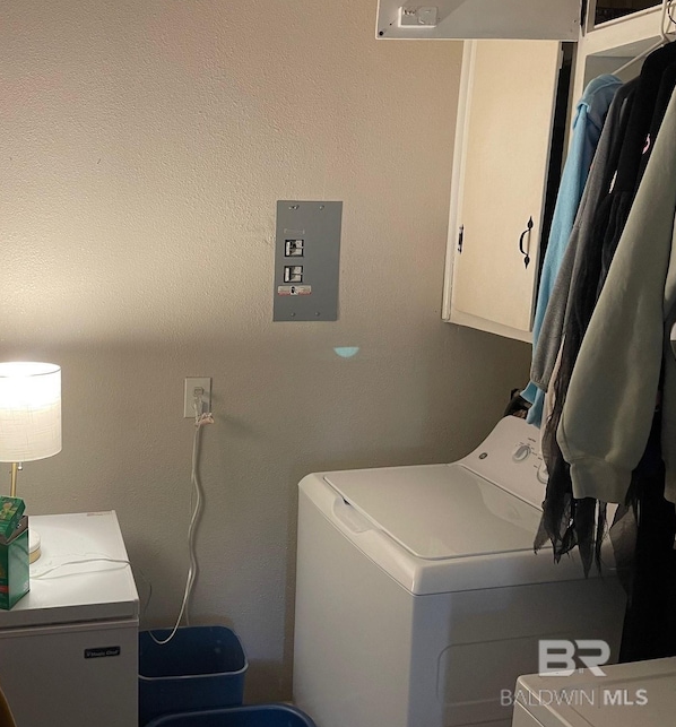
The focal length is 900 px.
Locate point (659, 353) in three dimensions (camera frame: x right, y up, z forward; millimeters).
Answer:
(491, 16, 1365)

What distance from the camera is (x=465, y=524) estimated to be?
1903 mm

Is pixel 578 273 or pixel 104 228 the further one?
pixel 104 228

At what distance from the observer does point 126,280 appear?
7.13 ft

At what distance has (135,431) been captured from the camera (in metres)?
2.23

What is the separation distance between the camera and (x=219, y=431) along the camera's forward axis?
2.30 m

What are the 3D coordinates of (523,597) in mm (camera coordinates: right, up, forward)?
(364, -458, 1754)

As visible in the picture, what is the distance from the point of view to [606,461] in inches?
55.3

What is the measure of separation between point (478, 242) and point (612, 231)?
30.8 inches

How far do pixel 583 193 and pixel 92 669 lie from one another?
128cm

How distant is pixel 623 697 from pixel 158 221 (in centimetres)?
147

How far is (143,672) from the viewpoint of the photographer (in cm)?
229

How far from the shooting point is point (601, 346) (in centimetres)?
138

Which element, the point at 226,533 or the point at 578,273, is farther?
the point at 226,533

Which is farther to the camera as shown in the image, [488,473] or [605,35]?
[488,473]

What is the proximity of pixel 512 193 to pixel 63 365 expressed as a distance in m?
1.13

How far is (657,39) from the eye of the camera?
1.60 meters

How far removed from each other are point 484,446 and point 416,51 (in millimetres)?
1032

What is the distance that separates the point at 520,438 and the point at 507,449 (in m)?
0.05

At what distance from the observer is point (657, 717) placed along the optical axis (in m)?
1.30

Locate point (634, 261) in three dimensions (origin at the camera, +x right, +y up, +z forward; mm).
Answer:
(449, 154, 1354)
